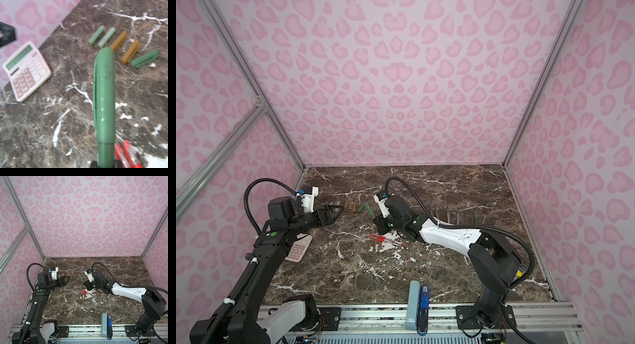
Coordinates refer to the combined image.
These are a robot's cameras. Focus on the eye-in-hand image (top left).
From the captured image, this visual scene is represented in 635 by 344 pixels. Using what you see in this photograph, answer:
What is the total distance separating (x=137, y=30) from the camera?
0.312m

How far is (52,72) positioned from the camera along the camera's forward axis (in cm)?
40.0

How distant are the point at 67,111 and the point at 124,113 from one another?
132mm

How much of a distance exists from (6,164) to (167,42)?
440mm

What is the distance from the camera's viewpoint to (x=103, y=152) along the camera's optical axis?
0.088m

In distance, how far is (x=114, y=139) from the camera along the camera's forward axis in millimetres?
87

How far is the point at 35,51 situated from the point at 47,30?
169 mm

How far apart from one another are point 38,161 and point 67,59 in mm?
237

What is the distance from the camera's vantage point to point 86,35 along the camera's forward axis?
400 millimetres

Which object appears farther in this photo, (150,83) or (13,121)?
(13,121)

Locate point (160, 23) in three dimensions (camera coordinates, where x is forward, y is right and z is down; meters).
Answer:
(0.287, 0.176, -0.130)

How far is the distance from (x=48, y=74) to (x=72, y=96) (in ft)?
0.341

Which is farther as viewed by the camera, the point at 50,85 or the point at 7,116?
the point at 7,116

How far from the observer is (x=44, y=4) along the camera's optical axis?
52.0 cm

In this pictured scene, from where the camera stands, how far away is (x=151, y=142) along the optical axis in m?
0.206

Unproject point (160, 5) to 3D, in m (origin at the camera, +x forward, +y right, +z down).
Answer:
(0.307, 0.189, -0.180)

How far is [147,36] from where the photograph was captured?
0.290 meters

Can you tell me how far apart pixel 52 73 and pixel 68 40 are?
0.110 meters

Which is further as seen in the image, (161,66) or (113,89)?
(161,66)

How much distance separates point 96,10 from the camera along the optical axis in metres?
0.425

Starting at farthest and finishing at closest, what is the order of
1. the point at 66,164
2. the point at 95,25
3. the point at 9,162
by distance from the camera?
1. the point at 95,25
2. the point at 9,162
3. the point at 66,164

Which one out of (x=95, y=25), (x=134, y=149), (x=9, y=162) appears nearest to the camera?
(x=134, y=149)

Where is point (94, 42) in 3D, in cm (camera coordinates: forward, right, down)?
(36.9, 3.2, -10.5)
